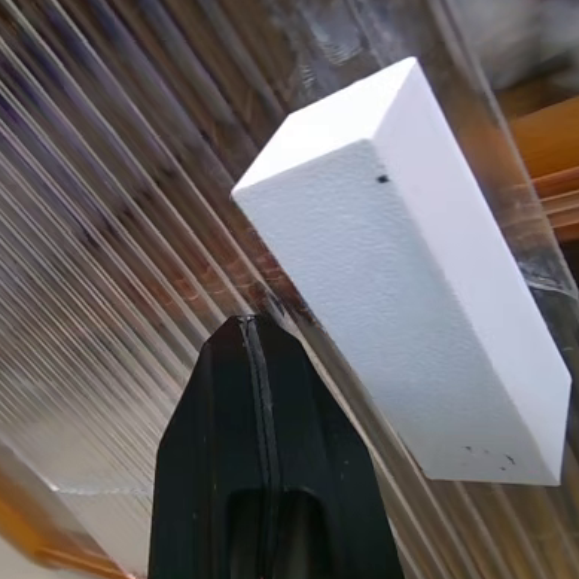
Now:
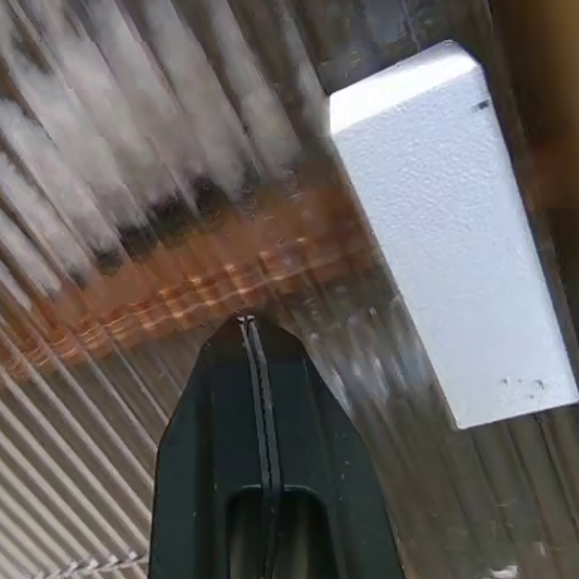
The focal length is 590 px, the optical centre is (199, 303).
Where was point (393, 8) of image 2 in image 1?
moved
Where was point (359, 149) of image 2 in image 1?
moved
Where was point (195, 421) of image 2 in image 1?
on the gripper
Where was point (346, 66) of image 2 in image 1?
moved
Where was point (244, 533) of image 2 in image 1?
on the gripper
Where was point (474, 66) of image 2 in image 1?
moved
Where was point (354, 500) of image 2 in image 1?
on the gripper
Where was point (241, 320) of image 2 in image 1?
on the gripper
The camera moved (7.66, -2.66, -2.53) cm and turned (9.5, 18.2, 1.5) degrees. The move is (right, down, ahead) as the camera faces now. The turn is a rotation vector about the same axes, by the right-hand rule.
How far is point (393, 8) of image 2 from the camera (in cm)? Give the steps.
Same point in image 1: it moved, so can't triangulate
Depth ≈ 8.6 cm
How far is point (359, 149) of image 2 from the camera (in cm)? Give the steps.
Same point in image 1: it moved, so can't triangulate
Depth ≈ 7.7 cm
